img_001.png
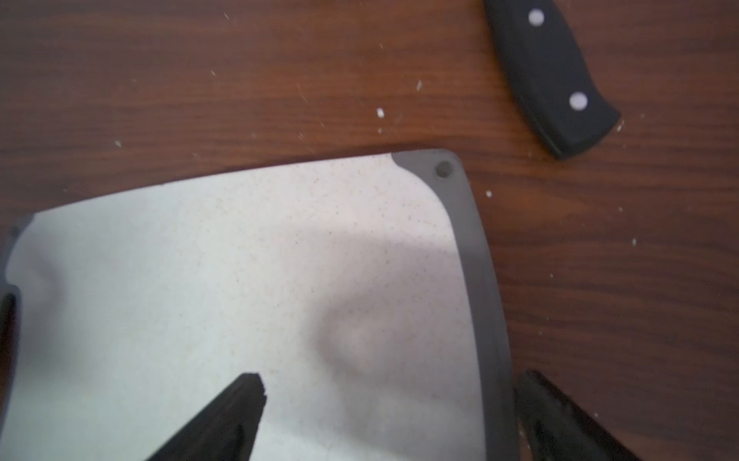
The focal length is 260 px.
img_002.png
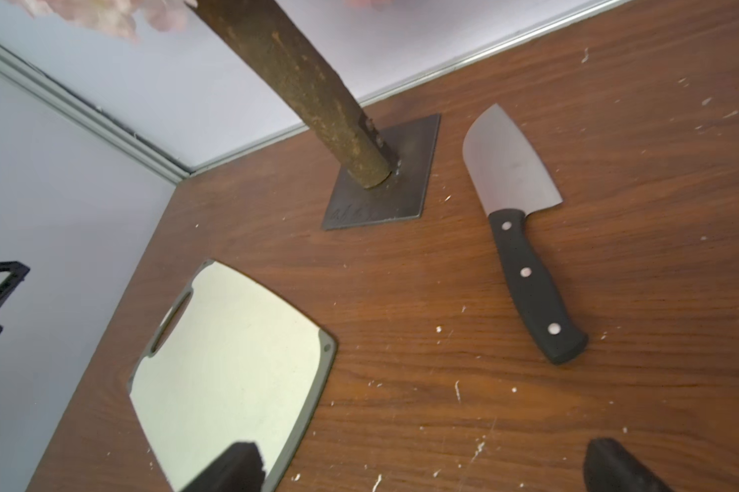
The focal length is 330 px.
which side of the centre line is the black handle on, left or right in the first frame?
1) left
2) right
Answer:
2) right
